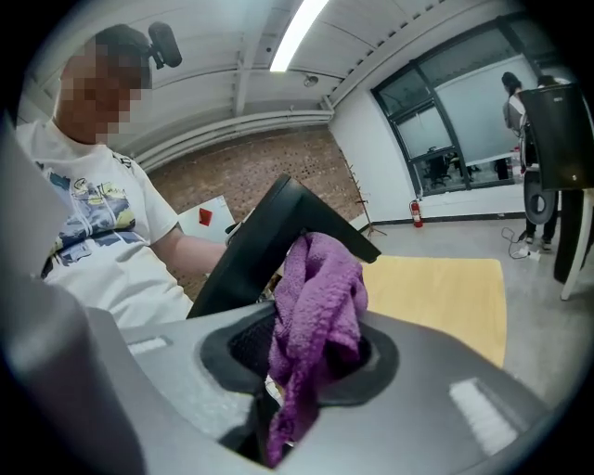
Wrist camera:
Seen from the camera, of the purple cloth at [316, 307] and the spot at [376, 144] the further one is the spot at [376, 144].
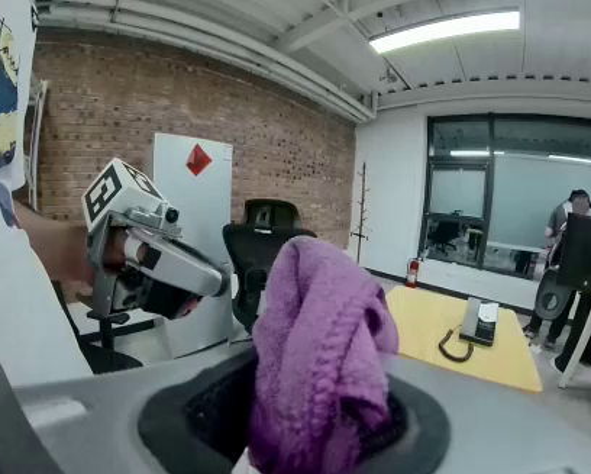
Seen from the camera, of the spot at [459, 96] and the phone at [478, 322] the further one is the spot at [459, 96].
